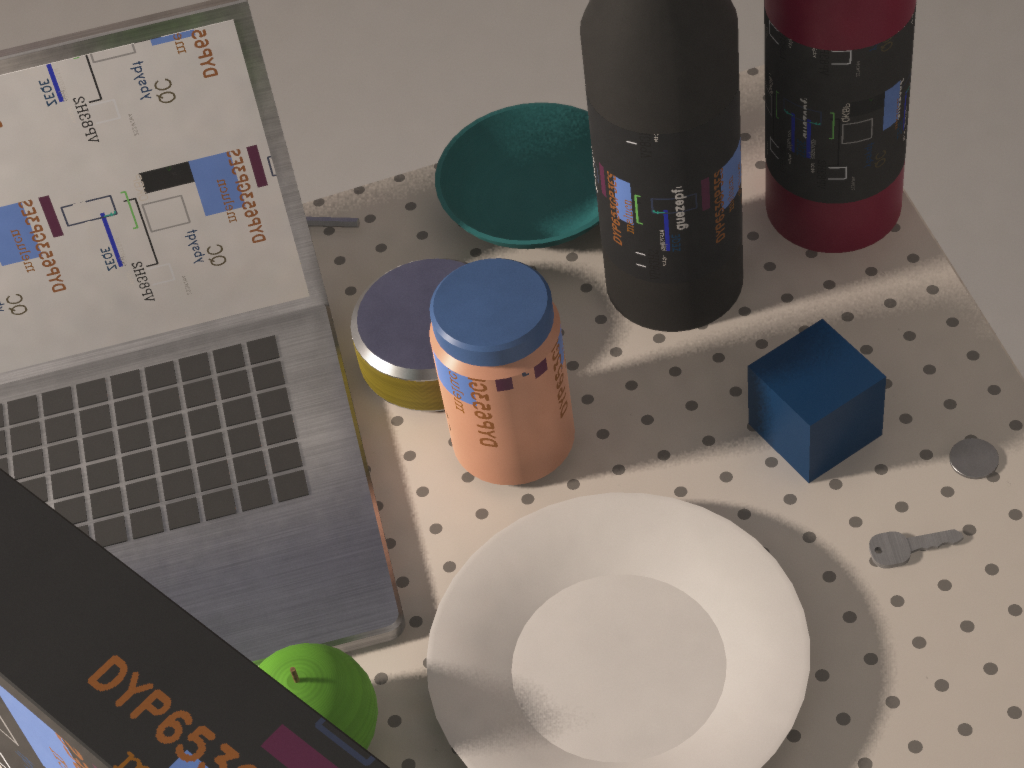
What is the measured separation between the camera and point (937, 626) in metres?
0.951

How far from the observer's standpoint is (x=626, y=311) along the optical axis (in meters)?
1.084

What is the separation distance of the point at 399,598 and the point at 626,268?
215mm

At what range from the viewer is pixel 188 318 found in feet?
3.570

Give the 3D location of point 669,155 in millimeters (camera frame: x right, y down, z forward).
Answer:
(77, -112, 974)

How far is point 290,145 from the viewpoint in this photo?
2278 millimetres

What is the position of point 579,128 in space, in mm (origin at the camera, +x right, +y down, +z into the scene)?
(39, -148, 1157)

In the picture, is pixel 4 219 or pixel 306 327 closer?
pixel 4 219

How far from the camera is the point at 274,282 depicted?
1.084m

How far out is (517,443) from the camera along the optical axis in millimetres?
993

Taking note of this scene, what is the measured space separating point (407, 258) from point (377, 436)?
0.126m

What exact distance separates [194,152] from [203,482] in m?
0.170

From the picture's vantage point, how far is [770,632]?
0.943 meters

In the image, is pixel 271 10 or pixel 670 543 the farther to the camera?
pixel 271 10

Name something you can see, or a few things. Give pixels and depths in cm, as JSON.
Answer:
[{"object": "jar", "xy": [502, 371], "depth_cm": 95.2}, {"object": "cube", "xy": [816, 400], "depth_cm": 98.1}]

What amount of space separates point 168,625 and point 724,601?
0.389 meters

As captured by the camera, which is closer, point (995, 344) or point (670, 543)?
point (670, 543)

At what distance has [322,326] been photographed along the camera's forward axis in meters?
1.093
